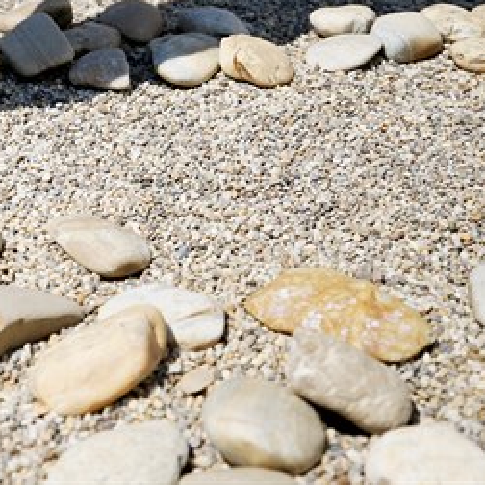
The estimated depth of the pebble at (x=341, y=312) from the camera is 1.87 metres.
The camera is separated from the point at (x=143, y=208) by 2.11 metres.
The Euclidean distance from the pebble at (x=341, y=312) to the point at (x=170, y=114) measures 0.56 metres.
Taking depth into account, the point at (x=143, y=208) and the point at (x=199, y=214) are 0.08 metres apart.
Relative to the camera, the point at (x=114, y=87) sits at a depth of 2.39 metres.
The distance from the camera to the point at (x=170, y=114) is 2.34 metres.
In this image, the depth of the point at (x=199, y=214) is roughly 2.10 metres.
